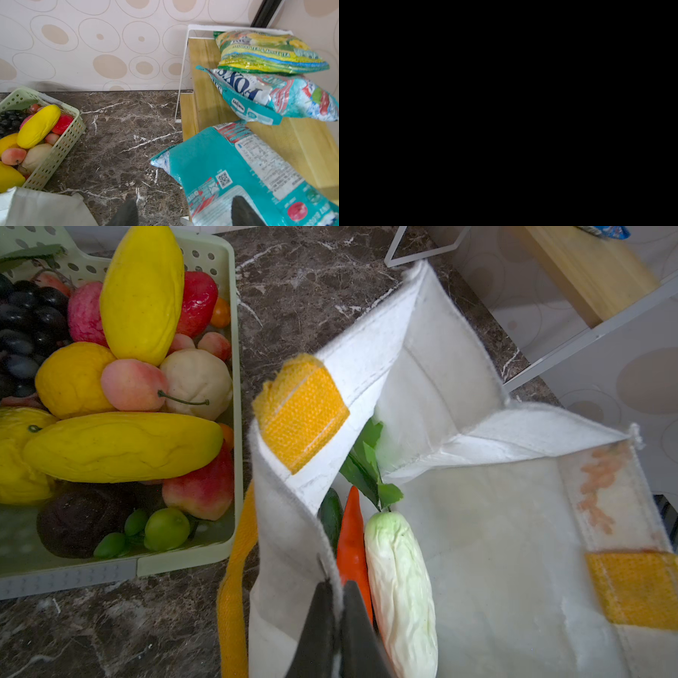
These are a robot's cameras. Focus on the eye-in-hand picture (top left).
What is the remaining forward travel for the fingers to reach the teal snack packet at column 243, row 170?
(1) 4 centimeters
(2) 5 centimeters
=> 2
Tell me if the teal snack packet at column 243, row 170 is further right than the fingers.
(1) Yes
(2) No
=> 1
